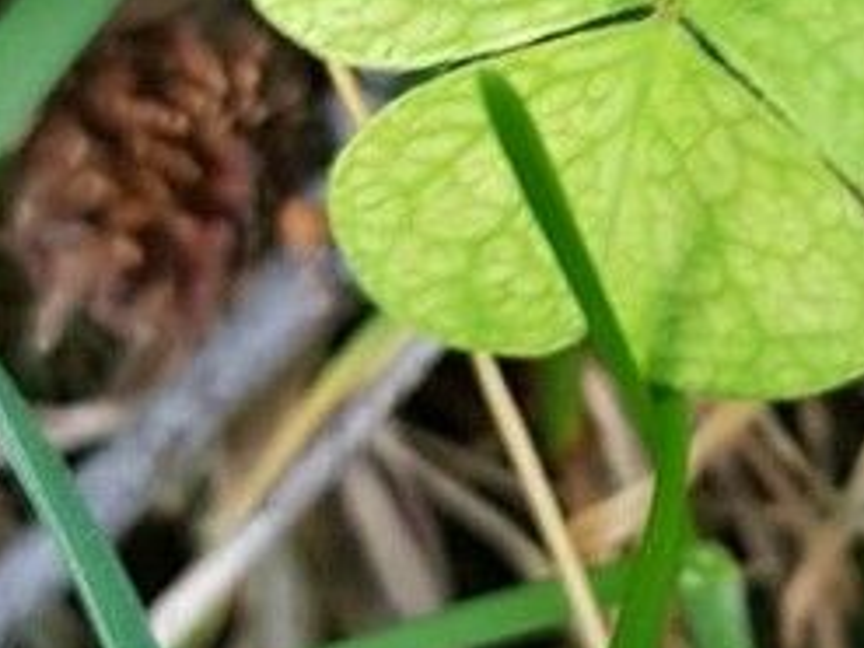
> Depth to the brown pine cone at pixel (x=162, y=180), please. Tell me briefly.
About 169 mm.
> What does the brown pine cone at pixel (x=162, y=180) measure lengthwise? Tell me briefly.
17 mm or so.
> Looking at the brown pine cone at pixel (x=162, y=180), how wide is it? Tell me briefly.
11 mm
